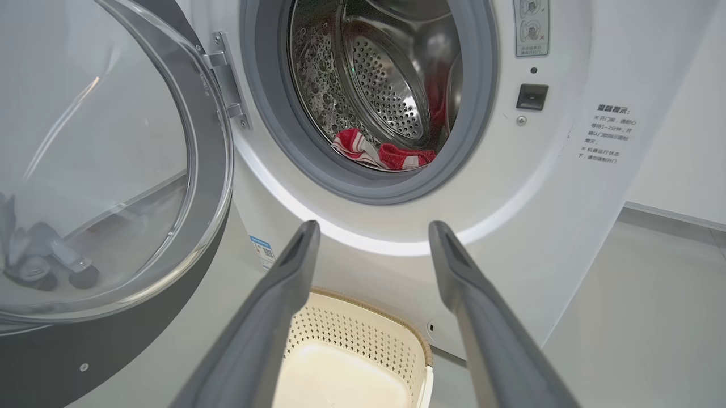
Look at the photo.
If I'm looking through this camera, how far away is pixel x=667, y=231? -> ~70.7cm.
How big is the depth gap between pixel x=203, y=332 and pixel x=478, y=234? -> ~25.1cm.
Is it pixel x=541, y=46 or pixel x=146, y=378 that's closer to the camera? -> Pixel x=541, y=46.
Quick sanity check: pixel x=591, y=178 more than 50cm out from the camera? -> No.
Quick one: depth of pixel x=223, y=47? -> ~36.1cm.
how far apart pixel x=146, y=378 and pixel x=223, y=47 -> ~58.3cm.
